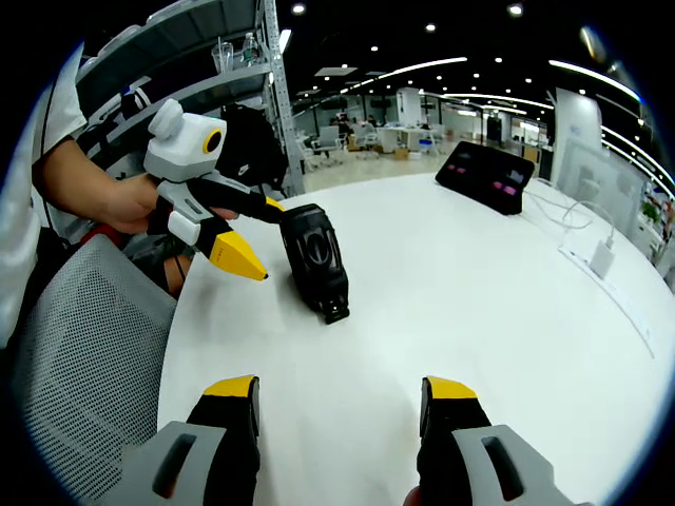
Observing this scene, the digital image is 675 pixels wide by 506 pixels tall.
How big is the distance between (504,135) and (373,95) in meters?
3.559

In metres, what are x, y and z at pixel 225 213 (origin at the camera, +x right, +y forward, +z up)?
(-0.131, 0.229, 0.063)

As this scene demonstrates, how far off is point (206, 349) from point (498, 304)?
31.0 centimetres

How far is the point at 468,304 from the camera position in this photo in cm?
20.0

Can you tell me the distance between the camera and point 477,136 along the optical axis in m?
4.103

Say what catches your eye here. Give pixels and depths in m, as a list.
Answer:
- black tape measure (314, 257): 0.198 m
- small end hook (335, 312): 0.207 m
- dark tablet (485, 174): 0.382 m

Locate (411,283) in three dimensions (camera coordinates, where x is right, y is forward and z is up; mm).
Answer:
(80, 237, -16)

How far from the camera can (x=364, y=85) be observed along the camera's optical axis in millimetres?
4439

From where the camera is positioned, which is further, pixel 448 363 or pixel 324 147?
pixel 324 147

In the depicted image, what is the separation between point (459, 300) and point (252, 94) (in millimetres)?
1532

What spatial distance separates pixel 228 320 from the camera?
0.735 feet

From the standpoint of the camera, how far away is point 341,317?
209 millimetres

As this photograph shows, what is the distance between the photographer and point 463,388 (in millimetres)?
79

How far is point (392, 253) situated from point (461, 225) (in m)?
0.150

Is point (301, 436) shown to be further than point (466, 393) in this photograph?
Yes

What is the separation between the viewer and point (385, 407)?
0.136 metres

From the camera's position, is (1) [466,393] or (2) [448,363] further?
(2) [448,363]

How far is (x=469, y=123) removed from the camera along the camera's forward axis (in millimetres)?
4119
